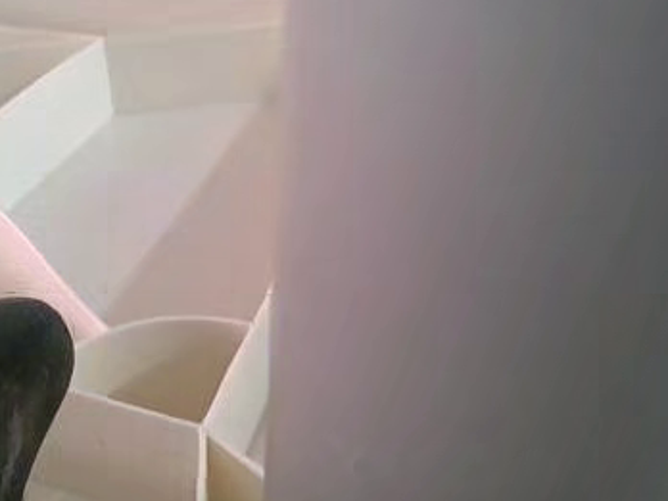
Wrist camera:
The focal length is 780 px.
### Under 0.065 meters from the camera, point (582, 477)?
yes

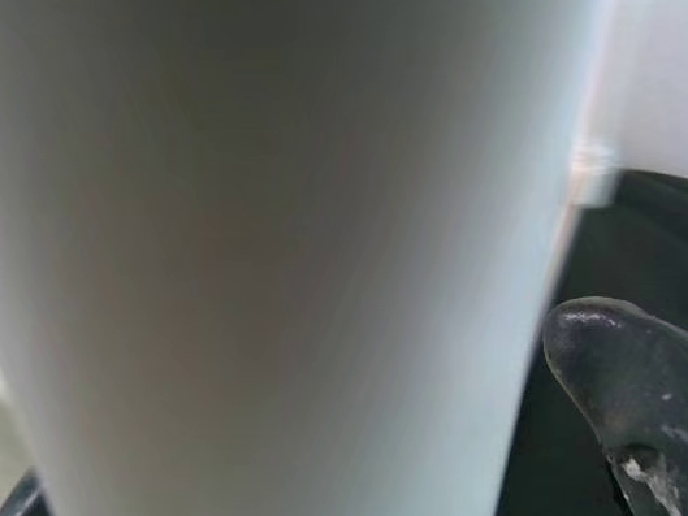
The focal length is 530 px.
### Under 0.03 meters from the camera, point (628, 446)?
no

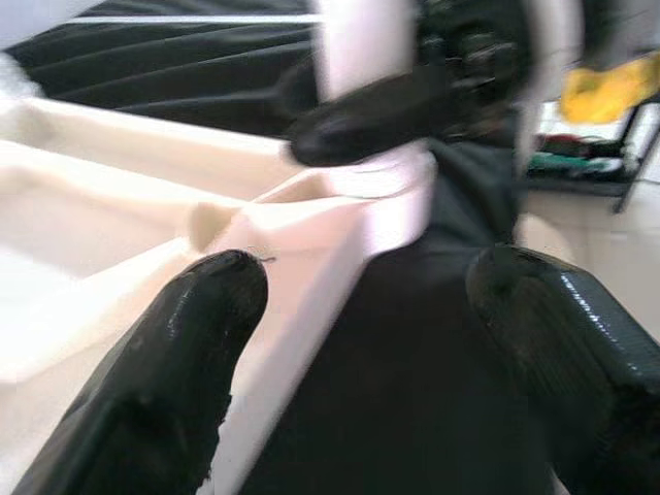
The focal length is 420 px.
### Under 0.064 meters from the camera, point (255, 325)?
no

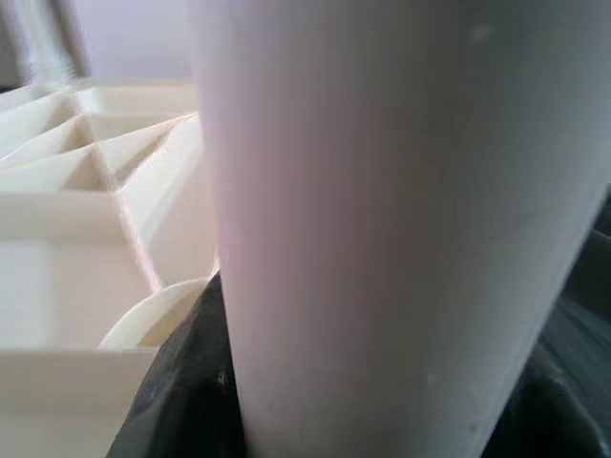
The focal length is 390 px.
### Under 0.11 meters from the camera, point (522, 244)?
yes

